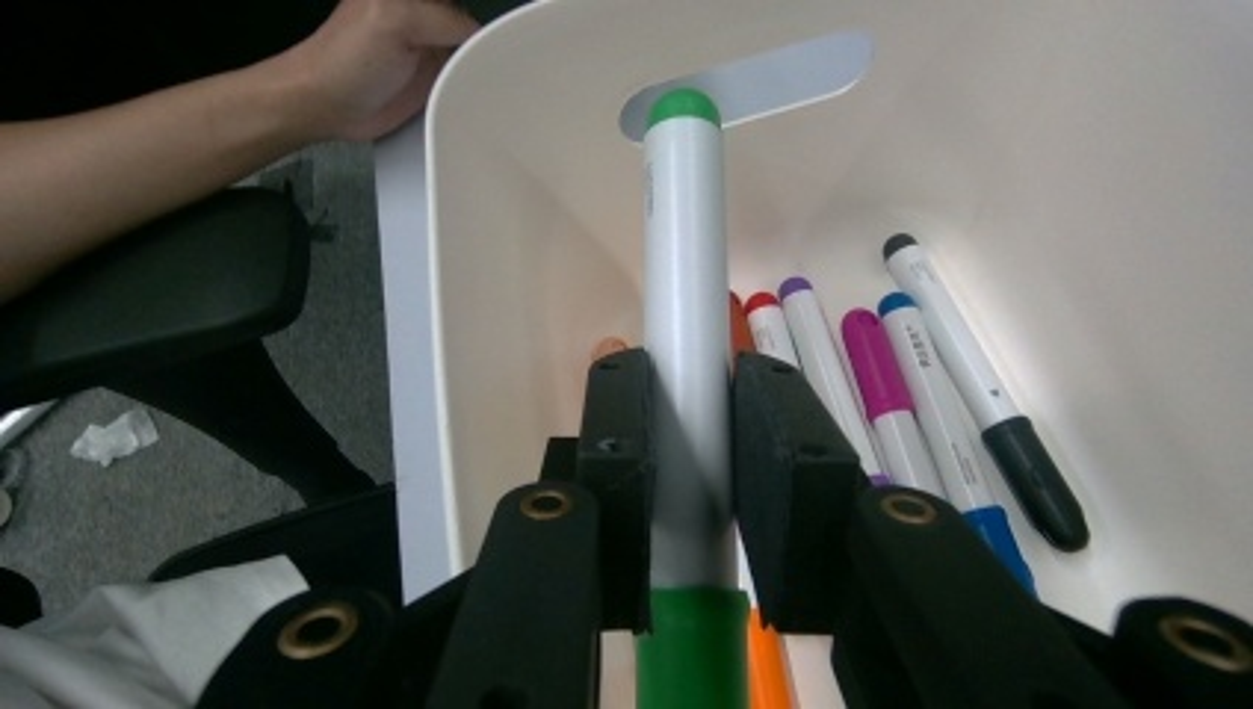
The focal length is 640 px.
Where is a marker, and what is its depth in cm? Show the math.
Position in the image: (1032, 477)
Edges: (891, 237), (1075, 547)
Apparent span = sqrt((1075 - 891)^2 + (547 - 237)^2) = 360 px
True span ≈ 13.1 cm
Depth = focal length * true span / apparent span = 640 * 13.1 / 360 = 23.3 cm
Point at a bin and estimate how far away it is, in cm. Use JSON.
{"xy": [1032, 137], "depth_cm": 20.6}
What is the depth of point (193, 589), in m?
0.36
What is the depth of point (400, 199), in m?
0.35
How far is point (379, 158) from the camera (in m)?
0.36
